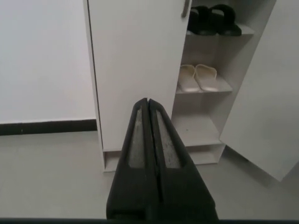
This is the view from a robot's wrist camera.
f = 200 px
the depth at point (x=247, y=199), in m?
Roughly 0.790 m from the viewpoint.

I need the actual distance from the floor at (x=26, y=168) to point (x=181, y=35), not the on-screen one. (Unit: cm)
Around 75.5 cm, point to point.

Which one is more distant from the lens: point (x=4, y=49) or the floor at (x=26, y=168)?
My answer is the floor at (x=26, y=168).

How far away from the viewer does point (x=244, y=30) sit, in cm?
Depth: 61.7 cm.

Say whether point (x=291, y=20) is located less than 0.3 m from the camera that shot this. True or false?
false

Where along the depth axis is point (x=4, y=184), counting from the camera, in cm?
It's about 71.4 cm away.

